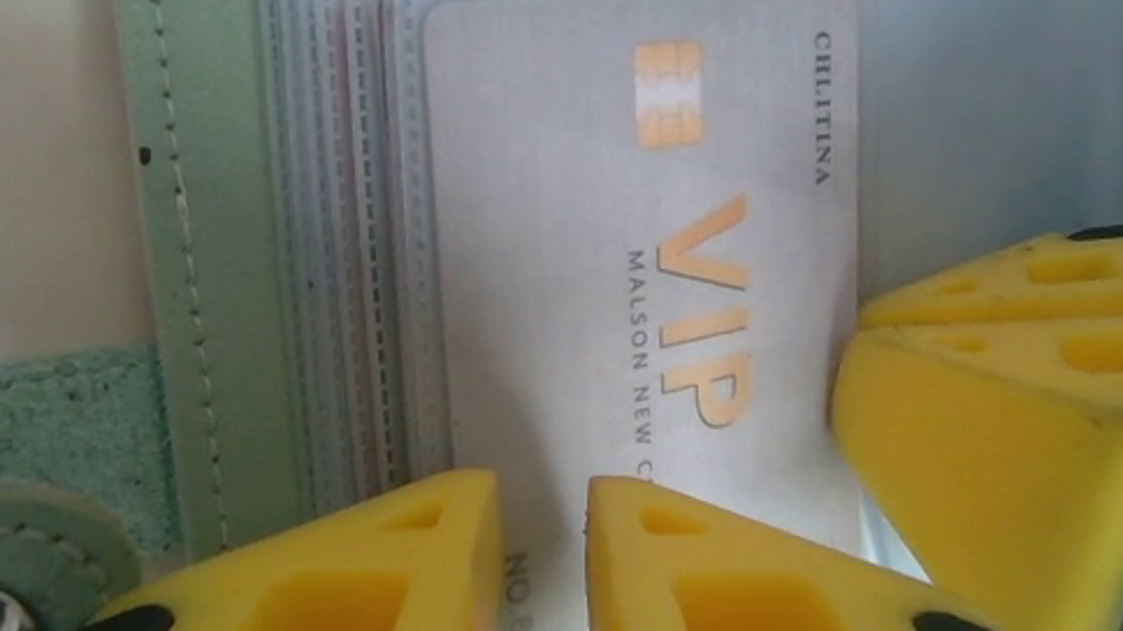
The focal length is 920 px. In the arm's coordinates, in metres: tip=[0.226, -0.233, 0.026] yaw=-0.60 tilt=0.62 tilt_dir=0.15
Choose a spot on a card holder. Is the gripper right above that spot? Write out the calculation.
Card holder: pixel (200, 200)
Spot straight below the gripper: (527, 505)
Error right in the picture ≈ -0.032 m
Error up in the picture ≈ 0.033 m
Picture right, in the arm's axes = (cos(yaw), sin(yaw)) = (cos(-0.60), sin(-0.60)) = (0.825, -0.565)
Picture up, in the arm's axes = (-sin(yaw), cos(yaw)) = (0.565, 0.825)
Move = error right × picture right + error up × picture up = -0.032 × (0.825, -0.565) + 0.033 × (0.565, 0.825) = (-0.008, 0.045) m
New position = tip + move = (0.226, -0.233) + (-0.008, 0.045) = (0.218, -0.188) m
Length of the move = √((-0.008)² + 0.045²) = 0.046 m
Lined up (within 0.02 m)? 0.046 ≥ 0.02, so no
